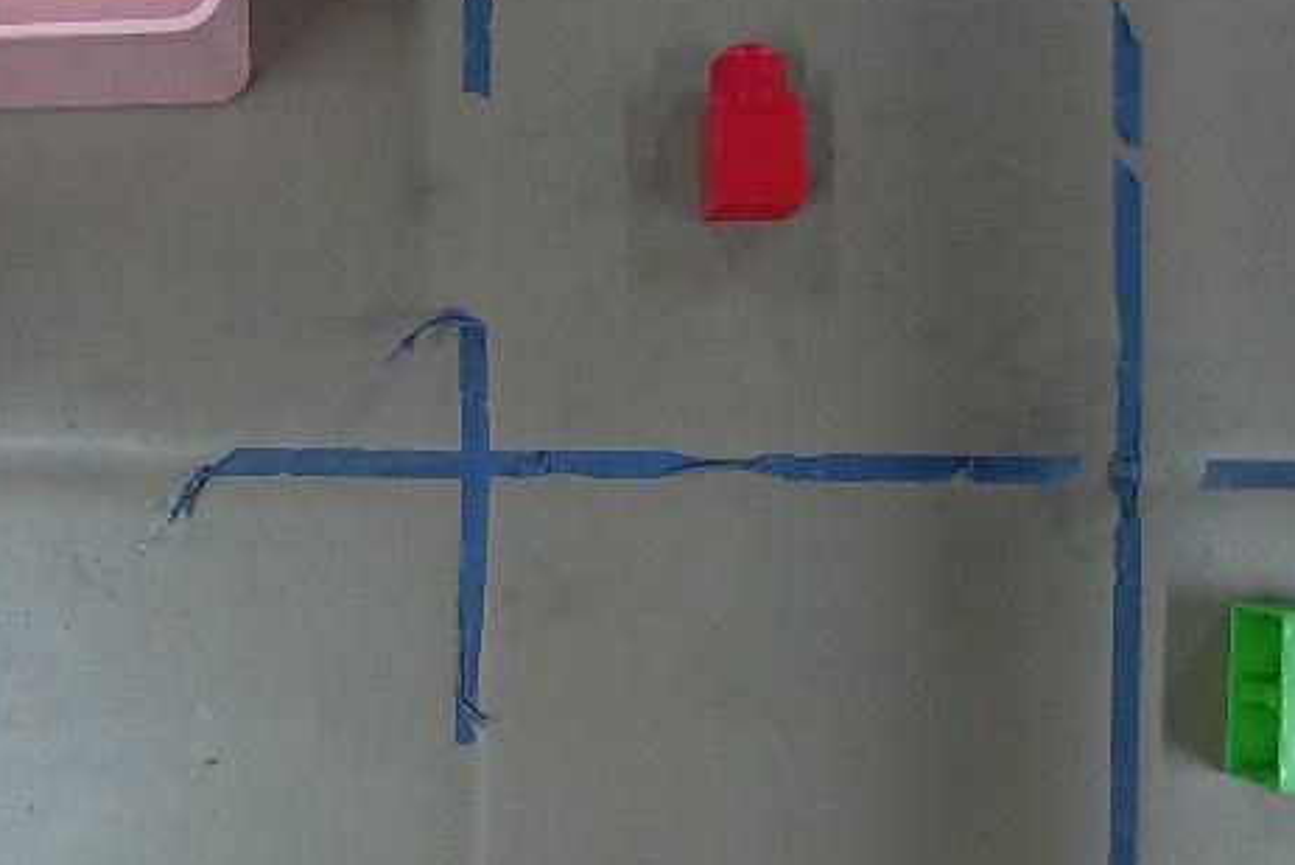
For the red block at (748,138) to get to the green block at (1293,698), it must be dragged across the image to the right.
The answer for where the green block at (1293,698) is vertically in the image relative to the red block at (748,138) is down.
